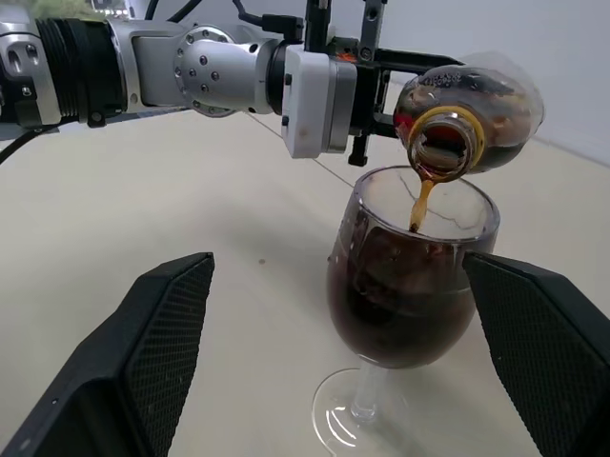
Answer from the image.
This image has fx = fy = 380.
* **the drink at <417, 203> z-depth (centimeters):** 16.7
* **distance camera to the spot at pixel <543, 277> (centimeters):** 7.5
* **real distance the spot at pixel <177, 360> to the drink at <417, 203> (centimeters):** 12.6
